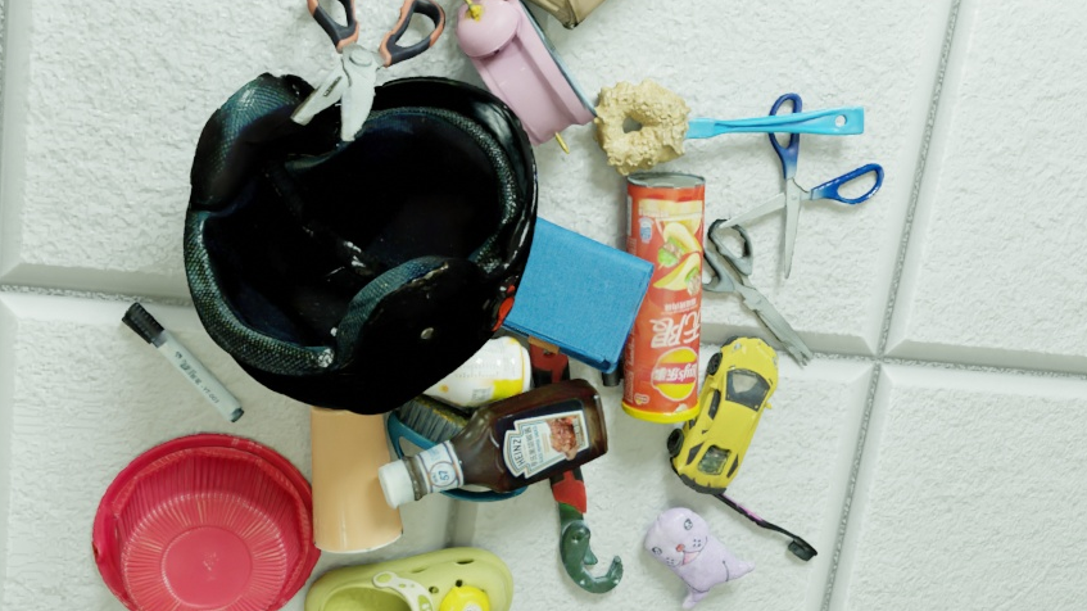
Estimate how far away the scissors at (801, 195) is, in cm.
107.4
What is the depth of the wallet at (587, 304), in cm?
101.4
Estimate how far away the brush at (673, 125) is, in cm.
102.8
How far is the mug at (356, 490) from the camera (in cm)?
101.6
